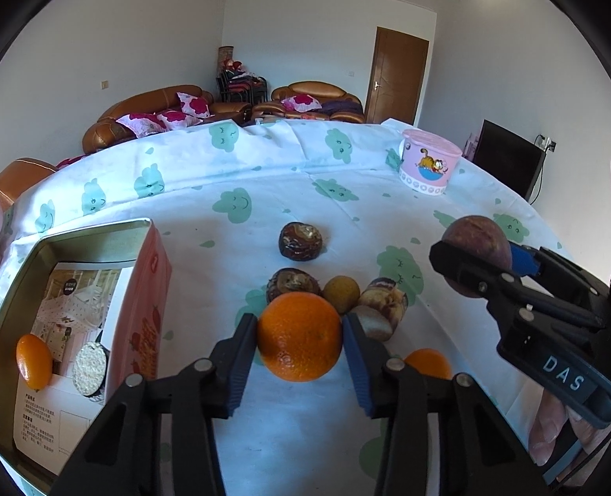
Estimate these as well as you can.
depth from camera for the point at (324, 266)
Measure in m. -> 0.198 metres
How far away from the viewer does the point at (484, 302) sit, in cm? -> 17.9 centimetres
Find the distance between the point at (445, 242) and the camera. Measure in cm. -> 11.7 centimetres
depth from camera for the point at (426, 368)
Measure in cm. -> 10.5 centimetres
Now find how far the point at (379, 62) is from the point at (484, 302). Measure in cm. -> 427.8 centimetres
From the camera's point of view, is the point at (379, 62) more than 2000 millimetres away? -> Yes
